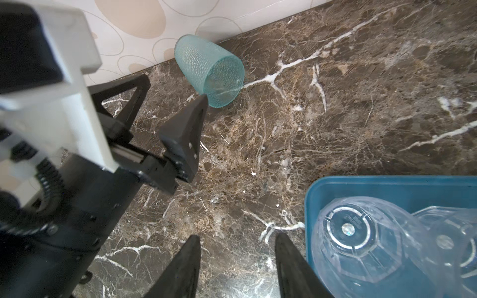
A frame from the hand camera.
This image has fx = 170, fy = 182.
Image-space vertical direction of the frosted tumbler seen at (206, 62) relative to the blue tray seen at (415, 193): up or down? up
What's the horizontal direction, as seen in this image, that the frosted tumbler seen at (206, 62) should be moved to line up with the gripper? right
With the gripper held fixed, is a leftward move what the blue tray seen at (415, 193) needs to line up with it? yes
